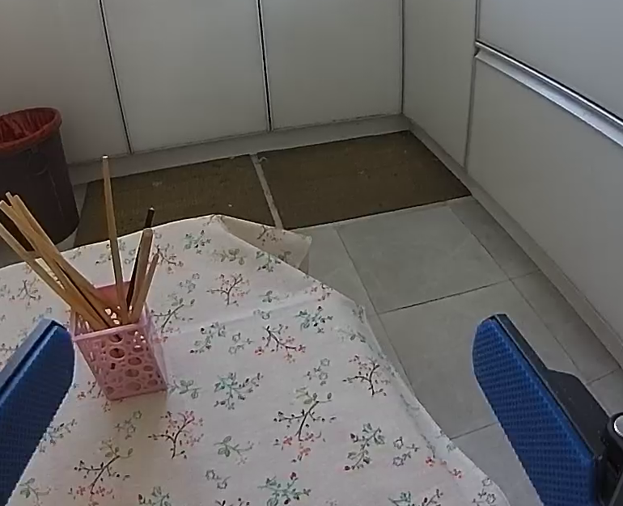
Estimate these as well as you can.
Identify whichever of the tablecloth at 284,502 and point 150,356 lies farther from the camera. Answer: point 150,356
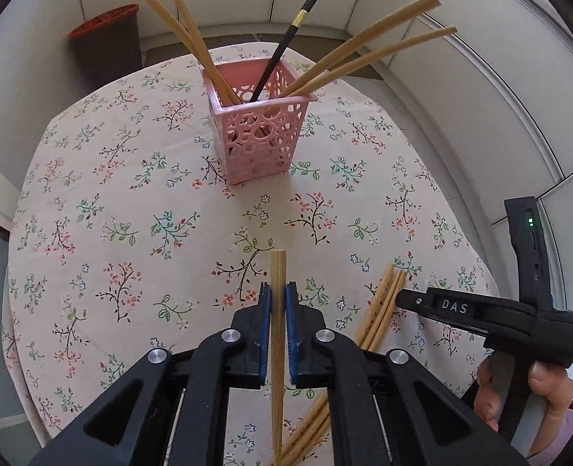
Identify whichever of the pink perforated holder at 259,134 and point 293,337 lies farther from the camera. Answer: pink perforated holder at 259,134
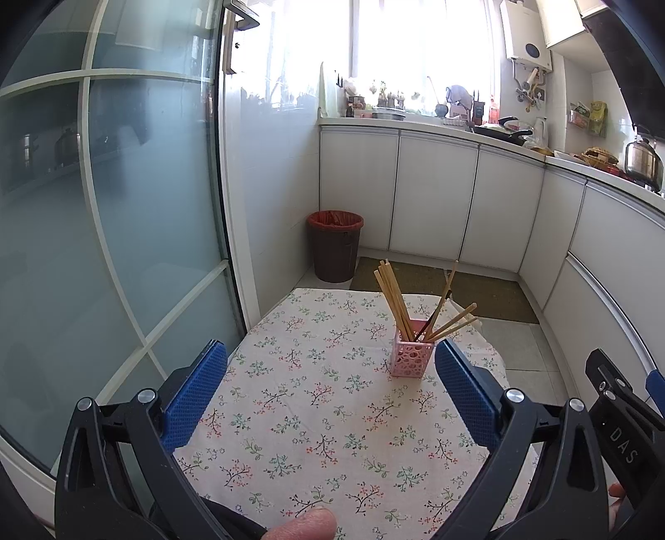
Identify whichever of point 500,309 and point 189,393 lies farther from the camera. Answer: point 500,309
